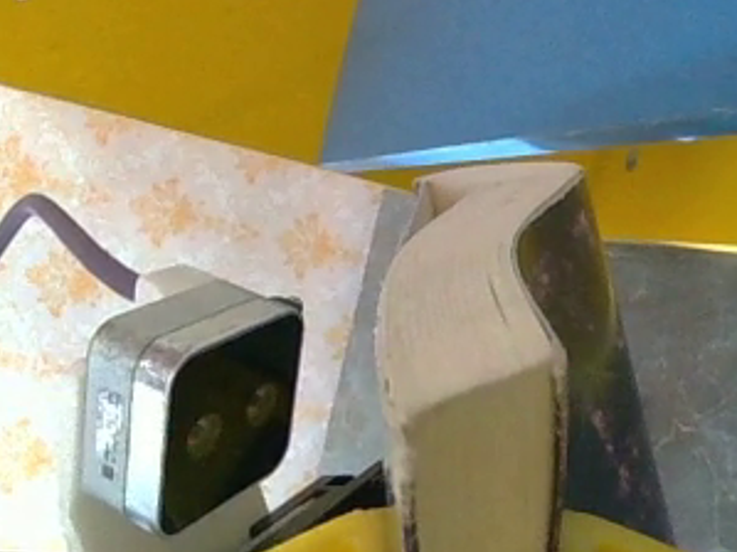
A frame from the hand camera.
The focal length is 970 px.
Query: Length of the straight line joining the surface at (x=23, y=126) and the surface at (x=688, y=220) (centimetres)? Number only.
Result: 57.3
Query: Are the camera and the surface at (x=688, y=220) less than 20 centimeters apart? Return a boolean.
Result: False
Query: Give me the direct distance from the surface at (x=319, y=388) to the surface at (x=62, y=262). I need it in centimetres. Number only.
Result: 23.5
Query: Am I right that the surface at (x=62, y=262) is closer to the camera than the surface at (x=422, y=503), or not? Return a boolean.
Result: False
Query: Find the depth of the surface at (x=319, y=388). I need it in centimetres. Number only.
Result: 86.0
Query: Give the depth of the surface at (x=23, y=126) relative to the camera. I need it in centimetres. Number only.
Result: 77.9
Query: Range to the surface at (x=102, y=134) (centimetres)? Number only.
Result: 79.6
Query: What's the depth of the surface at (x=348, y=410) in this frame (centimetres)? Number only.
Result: 75.5
